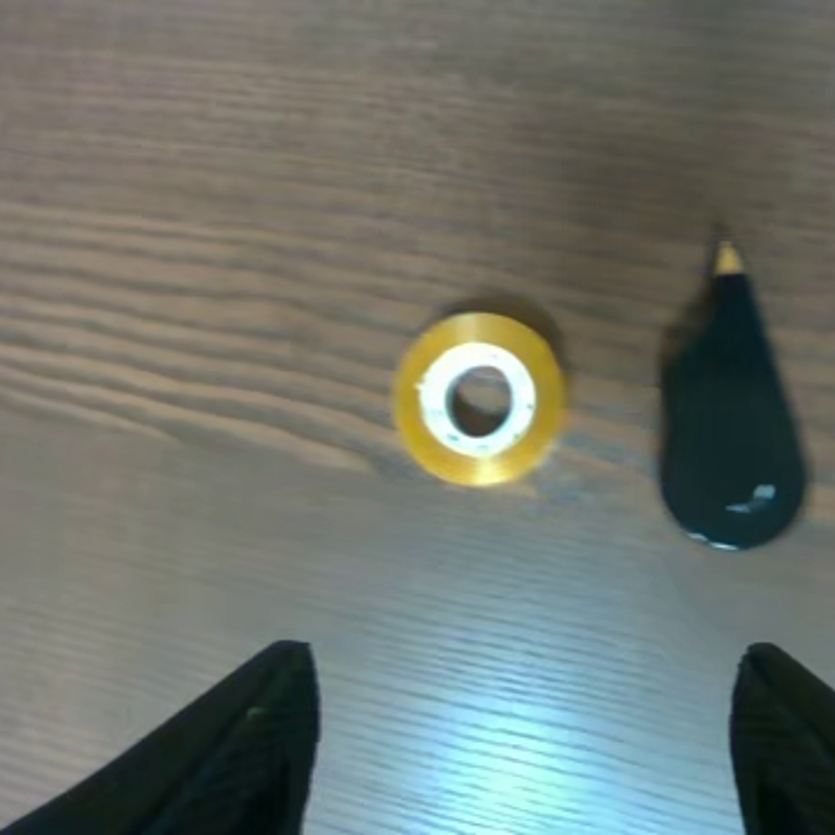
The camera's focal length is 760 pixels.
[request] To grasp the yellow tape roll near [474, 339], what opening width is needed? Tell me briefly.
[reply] The estimated width of the yellow tape roll near [474, 339] is 54 mm.
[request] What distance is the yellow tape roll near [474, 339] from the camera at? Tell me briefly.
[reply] Looking through the camera, the yellow tape roll near [474, 339] is about 242 mm away.
